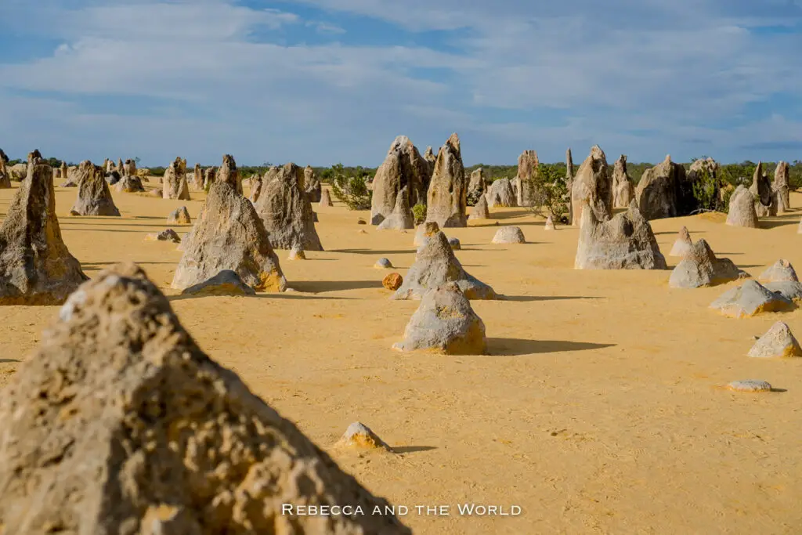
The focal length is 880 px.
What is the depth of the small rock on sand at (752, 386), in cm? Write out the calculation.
Edges: (727, 385), (771, 385)
Real size ≈ 31.0 cm
Size in pixels = 771 − 727 = 44 px
Depth = focal length × real size / size in pixels = 880 × 31.0 / 44 = 620.0 cm
